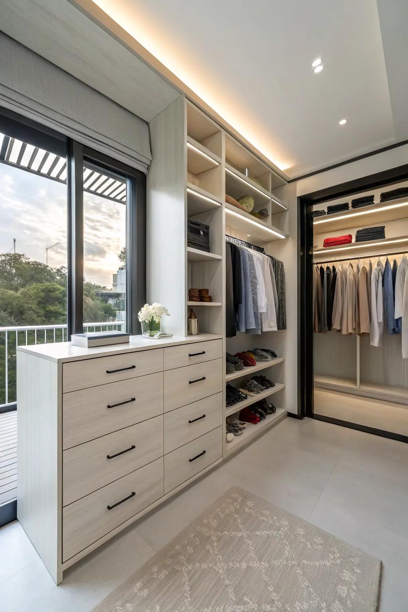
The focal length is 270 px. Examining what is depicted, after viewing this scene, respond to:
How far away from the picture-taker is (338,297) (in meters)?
3.48

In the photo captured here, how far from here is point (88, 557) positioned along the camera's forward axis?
1.30 metres

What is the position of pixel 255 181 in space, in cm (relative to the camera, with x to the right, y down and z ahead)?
(55, -132, 287)

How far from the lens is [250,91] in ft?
6.50

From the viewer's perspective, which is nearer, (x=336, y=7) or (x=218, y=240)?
(x=336, y=7)

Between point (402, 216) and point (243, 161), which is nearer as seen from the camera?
point (243, 161)

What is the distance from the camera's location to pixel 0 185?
1778 mm

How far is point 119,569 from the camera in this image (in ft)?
4.08

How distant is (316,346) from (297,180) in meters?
2.25

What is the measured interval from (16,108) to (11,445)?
7.62 ft

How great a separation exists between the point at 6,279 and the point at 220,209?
1.61 meters

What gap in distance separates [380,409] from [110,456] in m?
3.15

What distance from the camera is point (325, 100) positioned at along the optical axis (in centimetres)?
203

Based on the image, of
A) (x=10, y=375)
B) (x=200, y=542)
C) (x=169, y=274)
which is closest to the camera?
(x=200, y=542)

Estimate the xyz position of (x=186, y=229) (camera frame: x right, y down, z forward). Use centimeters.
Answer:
(-12, -54, 190)

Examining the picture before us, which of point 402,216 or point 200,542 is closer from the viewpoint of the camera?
point 200,542

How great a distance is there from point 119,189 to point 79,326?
113 centimetres

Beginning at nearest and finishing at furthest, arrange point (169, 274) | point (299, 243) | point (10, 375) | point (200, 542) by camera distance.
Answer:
point (200, 542) → point (169, 274) → point (10, 375) → point (299, 243)

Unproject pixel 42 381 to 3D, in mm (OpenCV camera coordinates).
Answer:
(-757, 353, 1265)

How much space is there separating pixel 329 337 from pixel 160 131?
3.37 meters

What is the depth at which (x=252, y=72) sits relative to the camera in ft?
5.98

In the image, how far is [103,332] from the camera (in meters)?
1.61

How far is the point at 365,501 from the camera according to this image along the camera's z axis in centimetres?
171
